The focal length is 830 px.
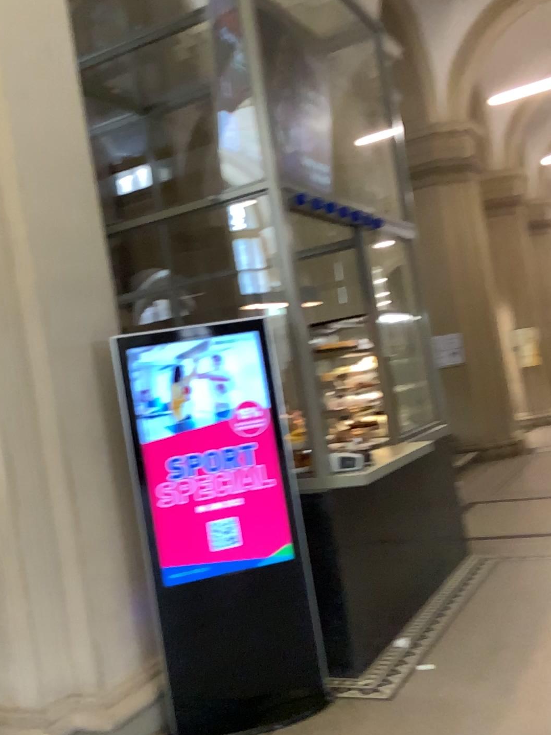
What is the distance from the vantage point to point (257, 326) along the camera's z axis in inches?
158

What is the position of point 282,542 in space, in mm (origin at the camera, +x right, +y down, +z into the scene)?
(29, 832, 3933)

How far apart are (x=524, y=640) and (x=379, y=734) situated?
3.74 feet

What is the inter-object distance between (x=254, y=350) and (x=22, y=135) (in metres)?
1.44

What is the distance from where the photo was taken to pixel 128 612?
377 cm

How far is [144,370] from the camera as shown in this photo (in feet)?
12.4

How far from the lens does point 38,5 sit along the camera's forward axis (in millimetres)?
3915

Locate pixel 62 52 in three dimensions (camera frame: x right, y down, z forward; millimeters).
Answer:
(-1037, -1530, 4020)

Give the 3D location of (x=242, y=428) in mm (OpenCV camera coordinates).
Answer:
(-155, 289, 3889)

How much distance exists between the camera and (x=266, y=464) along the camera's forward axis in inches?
154

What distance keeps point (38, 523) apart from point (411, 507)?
221 centimetres

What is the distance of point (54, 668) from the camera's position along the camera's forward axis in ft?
11.8

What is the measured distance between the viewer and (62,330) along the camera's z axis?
148 inches

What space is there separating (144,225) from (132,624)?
7.13 ft

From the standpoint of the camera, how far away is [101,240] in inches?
159

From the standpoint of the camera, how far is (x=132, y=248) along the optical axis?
488 centimetres

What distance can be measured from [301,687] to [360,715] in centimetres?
40
